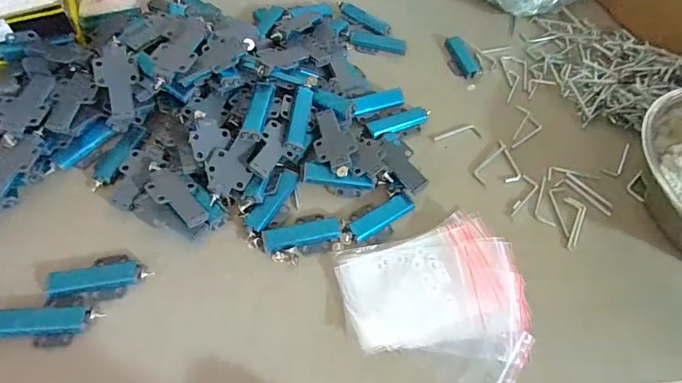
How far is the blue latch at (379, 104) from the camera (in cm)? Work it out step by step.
Opposite edges: (354, 108), (403, 95)
True span ≈ 6.2 cm
Span in the image = √((403 − 354)² + (108 − 95)²) = 51 px
Focal length ≈ 420 px
Distance from the camera = focal length × true span ÷ span in the image = 420 × 6.2 ÷ 51 = 51.1 cm
